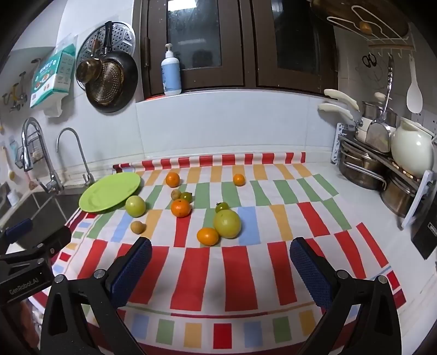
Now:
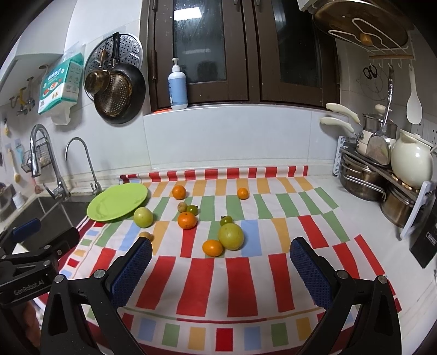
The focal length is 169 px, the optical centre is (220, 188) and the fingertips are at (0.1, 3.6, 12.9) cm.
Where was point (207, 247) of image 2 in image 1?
[202, 236]
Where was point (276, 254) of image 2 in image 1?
[275, 242]
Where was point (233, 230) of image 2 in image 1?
[230, 217]
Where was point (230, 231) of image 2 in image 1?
[227, 218]
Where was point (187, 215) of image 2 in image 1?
[180, 202]
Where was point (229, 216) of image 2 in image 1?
[225, 203]
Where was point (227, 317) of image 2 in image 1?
[225, 311]
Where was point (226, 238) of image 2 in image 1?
[222, 226]
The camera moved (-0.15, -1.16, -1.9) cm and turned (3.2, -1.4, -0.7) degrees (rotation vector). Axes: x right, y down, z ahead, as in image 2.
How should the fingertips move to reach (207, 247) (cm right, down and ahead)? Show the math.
Same point in image 1: (202, 236)
Lens distortion: small
Corrected for the turn = (202, 236) rotated by (-3.2, 1.4, 0.7) degrees = (205, 246)
Shift in x = 205 - 207 = -2 px, too small to triangulate
Depth ≈ 29.0 cm
Right of the camera ≈ -2.4 cm
Down from the camera ≈ 10.8 cm
From the fingertips = (right, down, depth) - fingertips = (-2.4, 10.8, 29.0) - (0.1, 3.6, 12.9) = (-2.5, 7.2, 16.1) cm
If I closed now, would that point be between the fingertips? no
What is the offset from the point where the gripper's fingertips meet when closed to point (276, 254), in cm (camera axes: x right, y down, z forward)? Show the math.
Same point in image 1: (275, 242)
Lens distortion: small
Corrected for the turn = (275, 242) rotated by (-3.2, 1.4, 0.7) degrees = (280, 254)
Shift in x = 280 - 276 = 4 px, too small to triangulate
Depth ≈ 29.1 cm
Right of the camera ≈ 10.5 cm
Down from the camera ≈ 12.5 cm
From the fingertips = (right, down, depth) - fingertips = (10.5, 12.5, 29.1) - (0.1, 3.6, 12.9) = (10.4, 8.9, 16.2) cm
If I closed now, would that point be between the fingertips? no
